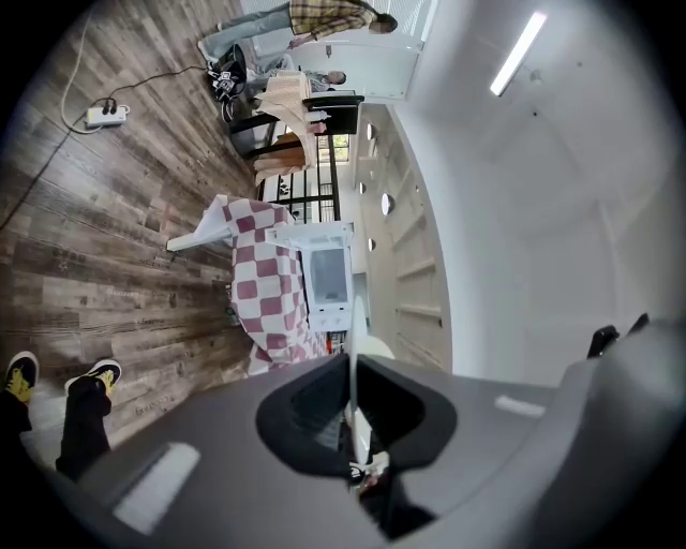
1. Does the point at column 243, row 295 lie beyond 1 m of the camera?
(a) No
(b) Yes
a
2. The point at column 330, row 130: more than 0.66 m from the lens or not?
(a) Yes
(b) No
a
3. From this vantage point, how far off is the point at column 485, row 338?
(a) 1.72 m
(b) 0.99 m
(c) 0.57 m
a
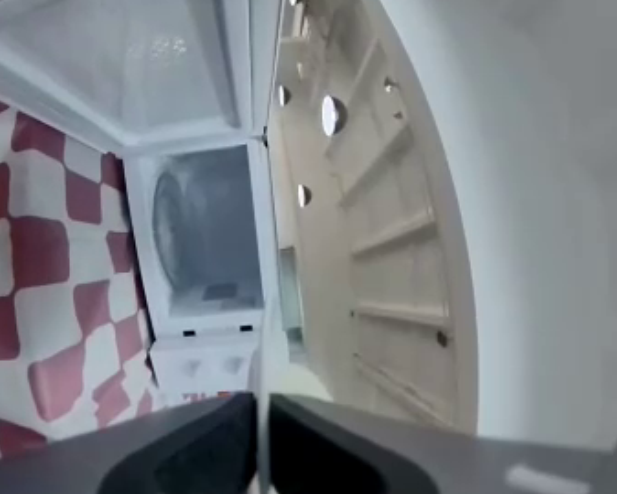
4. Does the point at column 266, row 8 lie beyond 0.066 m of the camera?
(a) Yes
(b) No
a
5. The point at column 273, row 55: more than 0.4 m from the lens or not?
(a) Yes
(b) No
b
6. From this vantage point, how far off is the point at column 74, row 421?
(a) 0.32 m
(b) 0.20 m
b
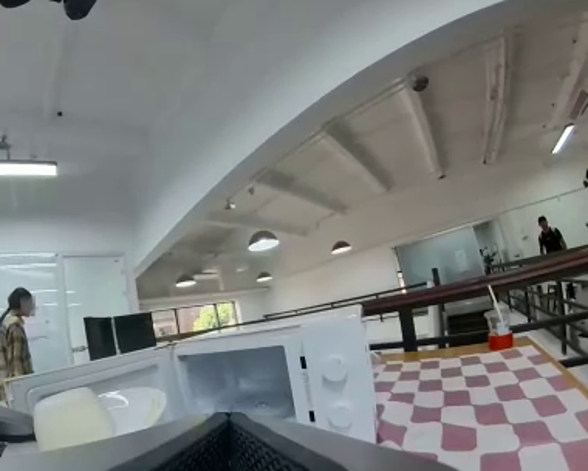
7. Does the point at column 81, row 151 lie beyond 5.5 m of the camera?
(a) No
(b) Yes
a
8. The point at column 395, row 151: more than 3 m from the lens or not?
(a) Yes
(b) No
a
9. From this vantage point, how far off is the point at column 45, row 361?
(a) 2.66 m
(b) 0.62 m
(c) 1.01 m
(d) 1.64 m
d
